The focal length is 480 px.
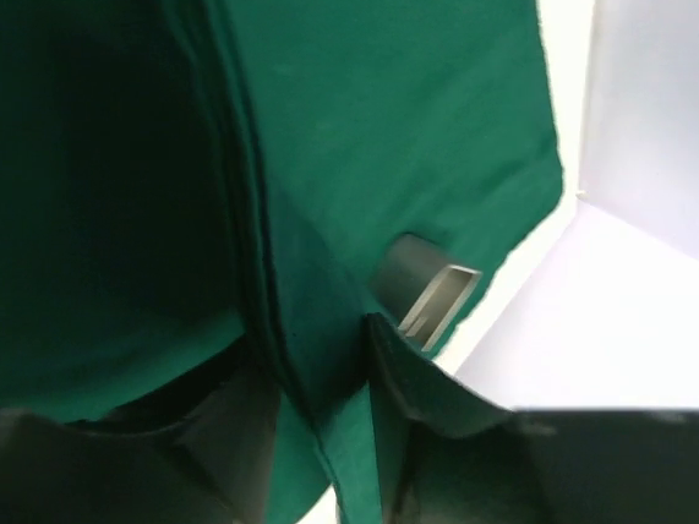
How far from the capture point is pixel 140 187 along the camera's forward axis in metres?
0.101

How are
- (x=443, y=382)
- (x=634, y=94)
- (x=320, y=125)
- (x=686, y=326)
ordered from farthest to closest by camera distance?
(x=686, y=326) > (x=634, y=94) > (x=320, y=125) > (x=443, y=382)

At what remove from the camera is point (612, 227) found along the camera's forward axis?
0.792 m

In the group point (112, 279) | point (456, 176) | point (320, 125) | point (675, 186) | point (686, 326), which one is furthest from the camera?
point (686, 326)

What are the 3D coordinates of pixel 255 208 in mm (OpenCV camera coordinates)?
(-22, -13, 113)

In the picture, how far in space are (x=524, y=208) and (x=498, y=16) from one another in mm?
245

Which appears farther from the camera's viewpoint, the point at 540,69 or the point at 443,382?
the point at 540,69

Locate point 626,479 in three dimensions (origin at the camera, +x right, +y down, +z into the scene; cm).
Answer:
(1.7, 1.4, 3.0)

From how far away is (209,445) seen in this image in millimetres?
64

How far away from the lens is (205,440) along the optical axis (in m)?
0.062

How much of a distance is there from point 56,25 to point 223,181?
0.047 m

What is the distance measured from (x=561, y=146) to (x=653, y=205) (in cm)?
27.3

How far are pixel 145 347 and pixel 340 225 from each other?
0.260 feet

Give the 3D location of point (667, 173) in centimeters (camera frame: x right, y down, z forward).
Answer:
(31.6, -8.8, 47.8)

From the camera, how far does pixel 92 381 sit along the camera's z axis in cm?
12.2

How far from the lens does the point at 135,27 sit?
82 millimetres

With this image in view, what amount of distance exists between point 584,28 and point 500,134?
8.6 cm

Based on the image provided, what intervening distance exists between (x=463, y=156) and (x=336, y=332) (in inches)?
5.32

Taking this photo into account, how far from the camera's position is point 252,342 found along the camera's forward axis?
11.3 cm

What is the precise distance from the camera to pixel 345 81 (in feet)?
0.433

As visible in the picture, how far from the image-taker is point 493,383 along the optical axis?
847mm

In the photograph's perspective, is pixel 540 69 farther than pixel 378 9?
Yes

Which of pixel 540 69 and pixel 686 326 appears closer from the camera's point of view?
pixel 540 69
